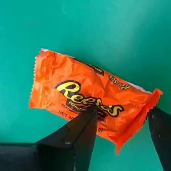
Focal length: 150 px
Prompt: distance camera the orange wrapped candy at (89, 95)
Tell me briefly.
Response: 0.099 meters from the camera.

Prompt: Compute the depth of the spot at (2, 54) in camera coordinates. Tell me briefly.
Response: About 0.140 meters.

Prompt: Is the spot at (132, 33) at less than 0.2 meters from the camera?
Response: Yep.

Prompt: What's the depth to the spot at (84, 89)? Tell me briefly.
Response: About 0.099 meters from the camera.

